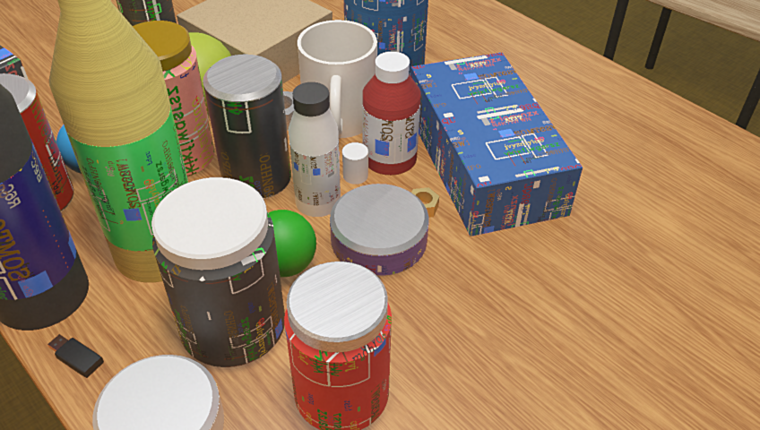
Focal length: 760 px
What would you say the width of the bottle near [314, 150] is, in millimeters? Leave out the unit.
40
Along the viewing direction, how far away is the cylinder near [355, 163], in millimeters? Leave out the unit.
706
